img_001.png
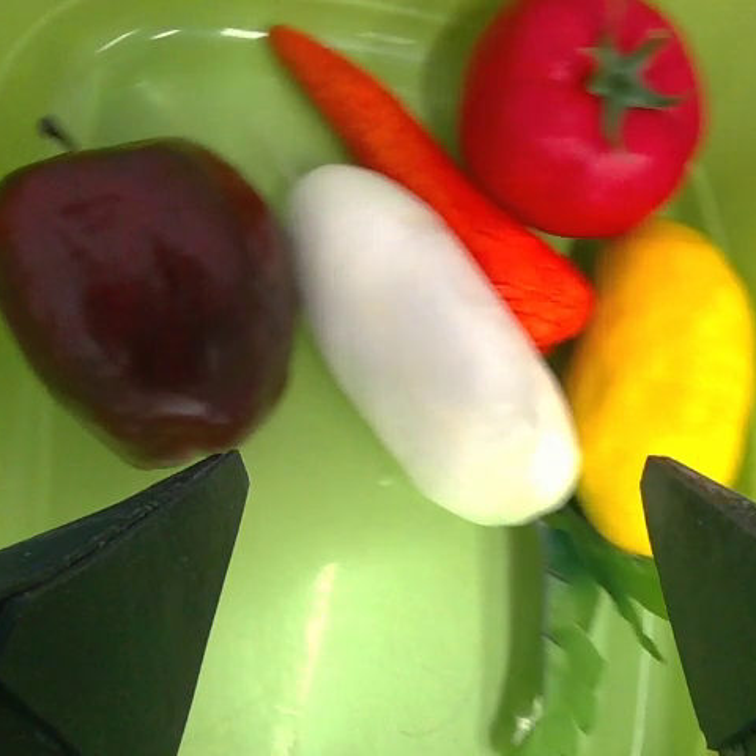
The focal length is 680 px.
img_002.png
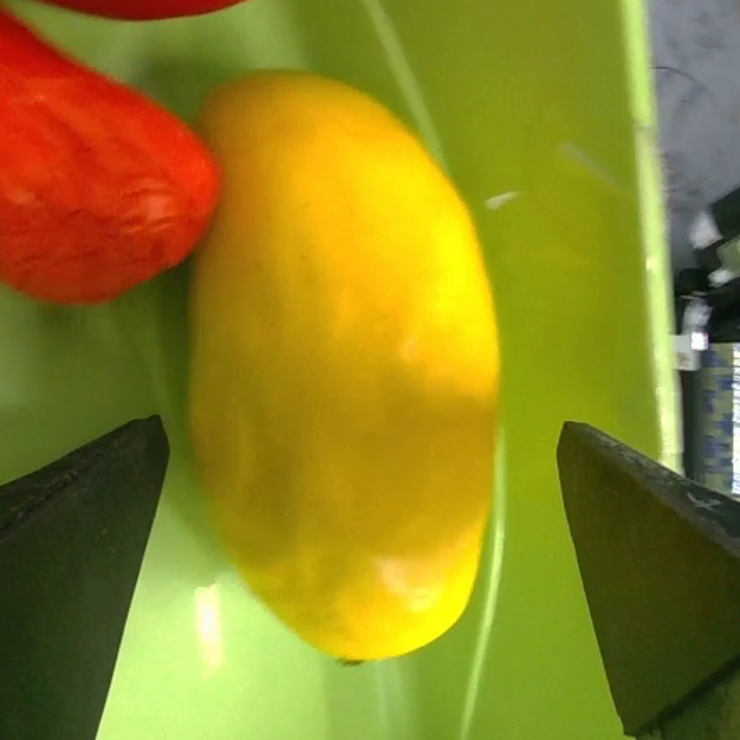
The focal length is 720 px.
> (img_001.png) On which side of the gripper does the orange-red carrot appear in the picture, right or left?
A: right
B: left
A
